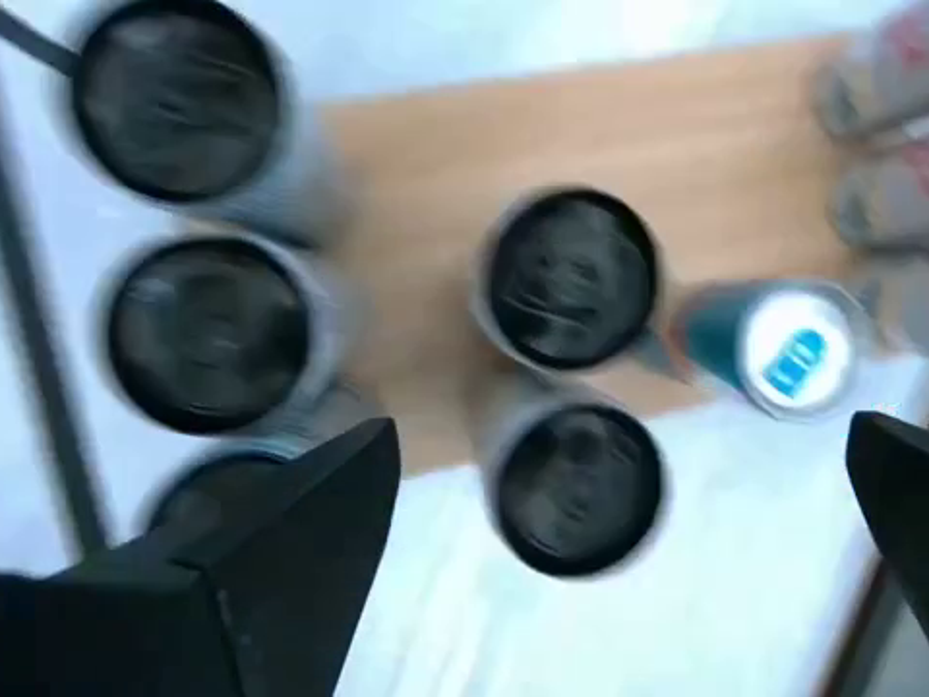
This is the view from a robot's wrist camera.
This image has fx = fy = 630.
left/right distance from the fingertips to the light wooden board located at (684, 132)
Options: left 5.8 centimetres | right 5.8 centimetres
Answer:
right 5.8 centimetres
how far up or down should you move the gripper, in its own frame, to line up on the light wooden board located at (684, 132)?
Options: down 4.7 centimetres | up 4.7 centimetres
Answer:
up 4.7 centimetres
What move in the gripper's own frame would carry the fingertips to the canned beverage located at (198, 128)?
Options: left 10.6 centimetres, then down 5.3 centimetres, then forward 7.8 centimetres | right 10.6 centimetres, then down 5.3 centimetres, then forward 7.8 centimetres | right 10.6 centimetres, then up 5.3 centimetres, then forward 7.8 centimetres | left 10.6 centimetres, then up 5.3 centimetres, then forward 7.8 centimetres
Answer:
left 10.6 centimetres, then up 5.3 centimetres, then forward 7.8 centimetres
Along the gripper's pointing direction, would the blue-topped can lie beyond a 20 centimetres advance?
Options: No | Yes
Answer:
No
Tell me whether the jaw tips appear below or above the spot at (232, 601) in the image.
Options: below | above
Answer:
above
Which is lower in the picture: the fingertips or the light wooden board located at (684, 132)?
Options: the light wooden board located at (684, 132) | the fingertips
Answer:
the fingertips
